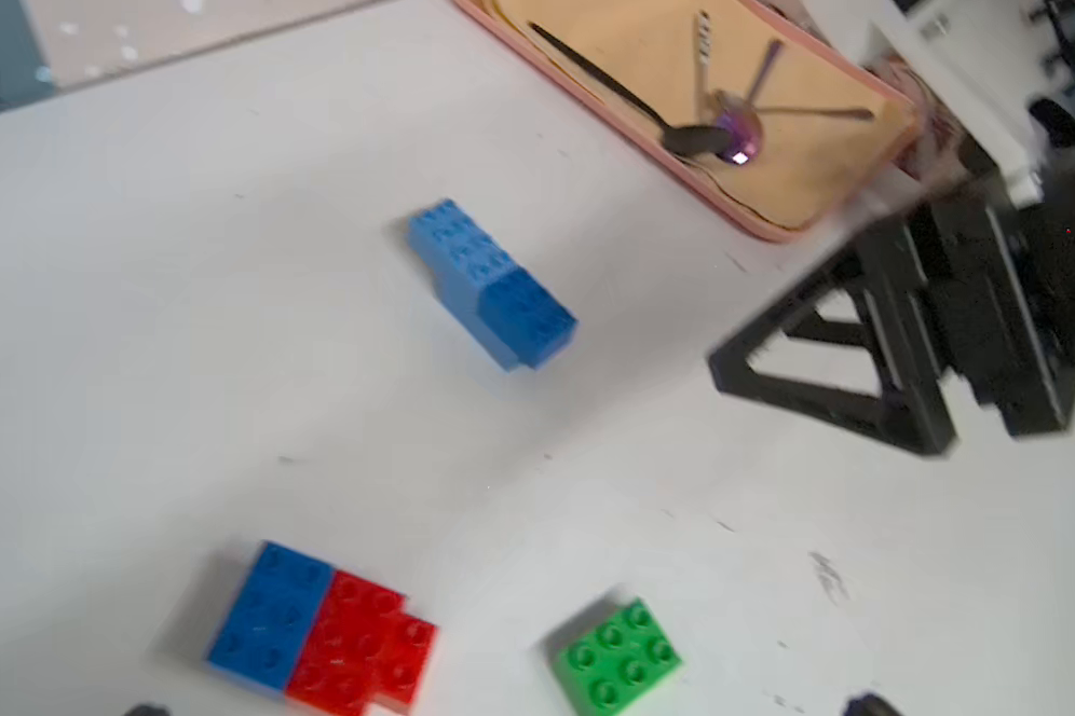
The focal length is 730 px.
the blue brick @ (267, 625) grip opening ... 3.2 cm
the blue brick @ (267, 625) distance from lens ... 28.6 cm
